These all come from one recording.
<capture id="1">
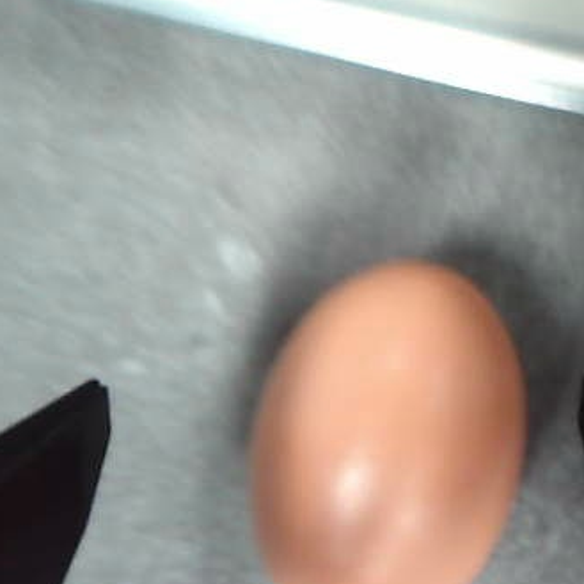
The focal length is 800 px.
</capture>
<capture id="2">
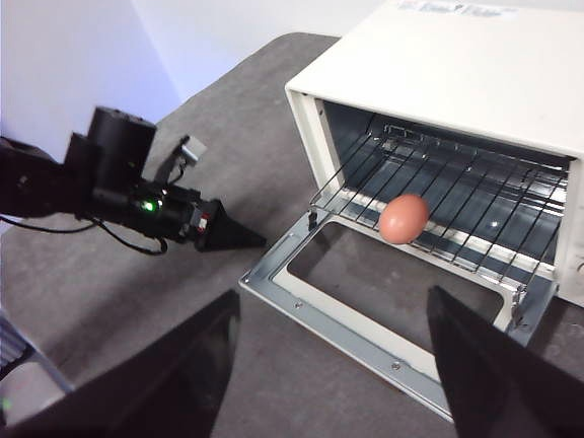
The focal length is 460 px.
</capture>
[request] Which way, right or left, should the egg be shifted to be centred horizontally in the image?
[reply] Left
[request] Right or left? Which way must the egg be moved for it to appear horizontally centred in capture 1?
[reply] Left
